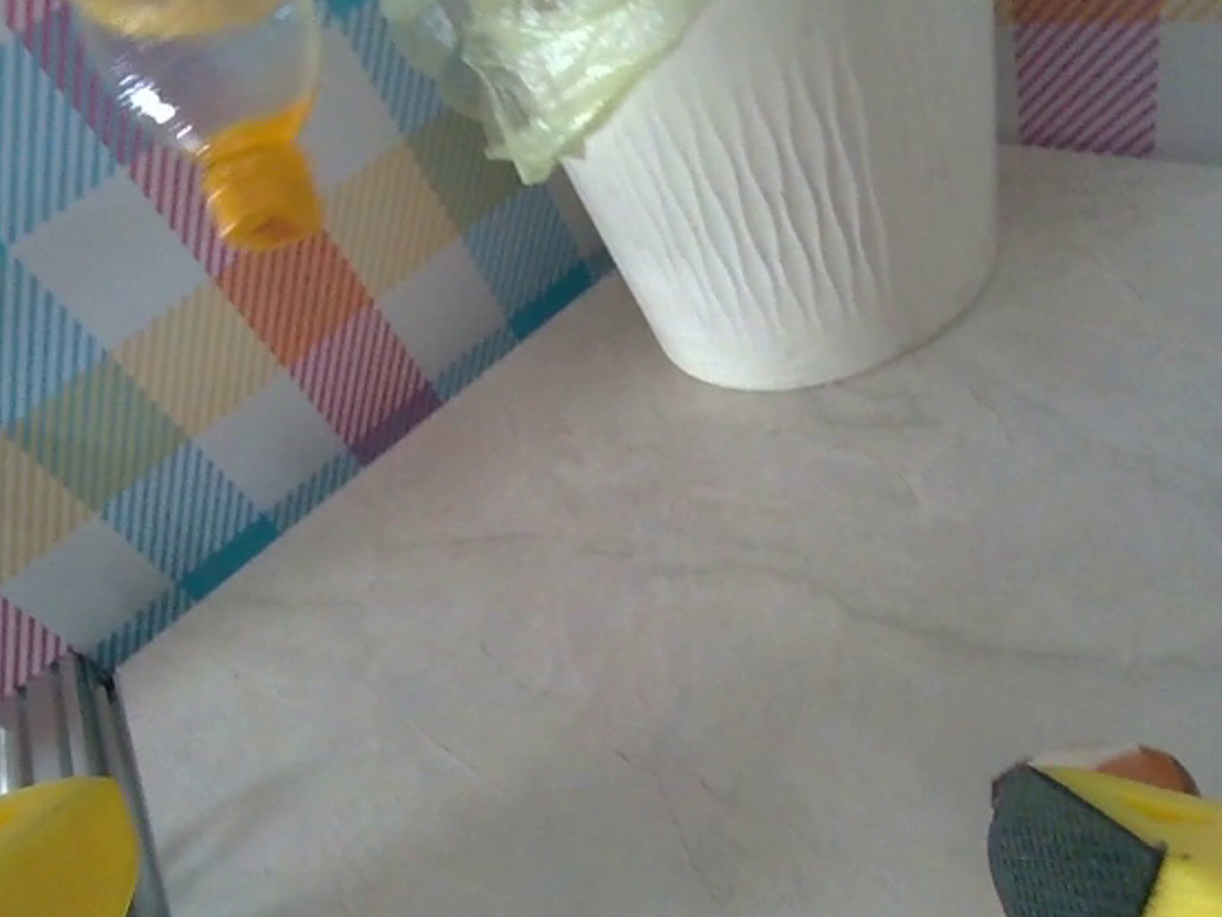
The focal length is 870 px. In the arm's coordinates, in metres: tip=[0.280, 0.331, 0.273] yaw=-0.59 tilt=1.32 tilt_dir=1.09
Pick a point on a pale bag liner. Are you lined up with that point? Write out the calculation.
Pale bag liner: at (540, 49)
Spot straight below the gripper: below the image
Gap right in the image ≈ -0.015 m
Gap up in the image ≈ 0.379 m
Image right, in the arm's axes = (cos(yaw), sin(yaw)) = (cos(-0.59), sin(-0.59)) = (0.831, -0.556)
Image up, in the arm's axes = (-sin(yaw), cos(yaw)) = (0.556, 0.831)
Move = gap right * image right + gap up * image up = -0.015 * (0.831, -0.556) + 0.379 * (0.556, 0.831) = (0.198, 0.323) m
Goal = tip + move = (0.280, 0.331) + (0.198, 0.323) = (0.478, 0.654) m
Length of the move = sqrt(0.198^2 + 0.323^2) = 0.379 m
Lined up (within 0.02 m)? 0.379 >= 0.02, so no
